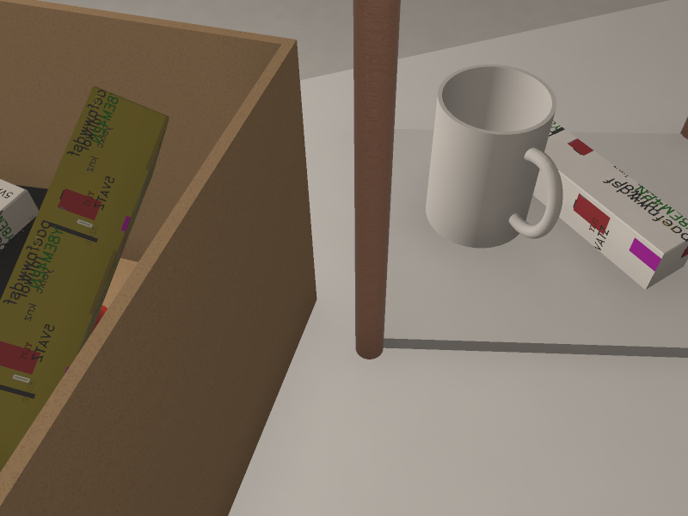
Quick one: depth of the box @ 615,211, in cm?
around 49.4 cm

Depth of the mug @ 491,163 from the viewer, in cm?
around 46.2 cm

What's the front-to-back distance from point 661,156 to point 175,17, relative to the camera, in cm?
around 152.5 cm

Please report the distance between the lens and point 630,419. [cm]
around 44.3 cm

What depth does the camera see point 214,36 at, in cm?
around 35.2 cm

How far is point 547,334 from me, looking through this camera, in cm?
around 47.3 cm

Depth estimate for point 253,286, please. [cm]
around 36.1 cm

